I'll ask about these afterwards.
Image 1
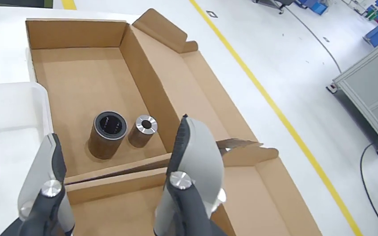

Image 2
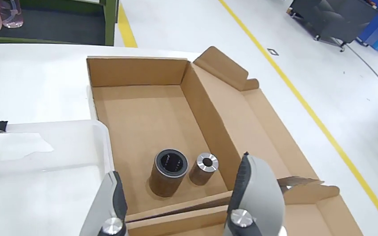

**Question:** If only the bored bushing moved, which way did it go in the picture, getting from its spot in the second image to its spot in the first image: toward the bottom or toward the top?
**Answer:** toward the top

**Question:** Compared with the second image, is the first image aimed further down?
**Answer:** yes

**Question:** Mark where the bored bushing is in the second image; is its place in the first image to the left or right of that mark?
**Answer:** left

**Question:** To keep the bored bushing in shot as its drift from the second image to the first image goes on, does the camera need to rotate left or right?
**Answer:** left

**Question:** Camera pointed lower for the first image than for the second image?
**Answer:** yes

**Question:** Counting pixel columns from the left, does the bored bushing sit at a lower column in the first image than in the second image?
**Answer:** yes

